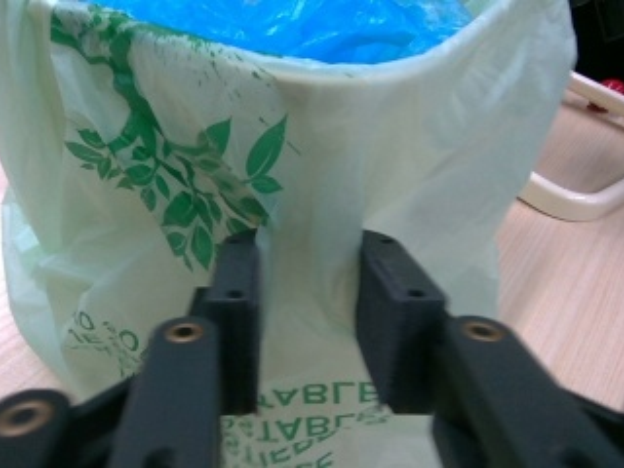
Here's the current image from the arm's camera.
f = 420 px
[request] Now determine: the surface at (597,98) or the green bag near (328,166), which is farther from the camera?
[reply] surface at (597,98)
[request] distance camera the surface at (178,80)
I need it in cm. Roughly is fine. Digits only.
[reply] 8
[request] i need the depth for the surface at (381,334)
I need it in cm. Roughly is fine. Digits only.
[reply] 8
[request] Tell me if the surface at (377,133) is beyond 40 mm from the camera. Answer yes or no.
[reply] yes
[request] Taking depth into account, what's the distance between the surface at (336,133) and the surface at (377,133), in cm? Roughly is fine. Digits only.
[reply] 1
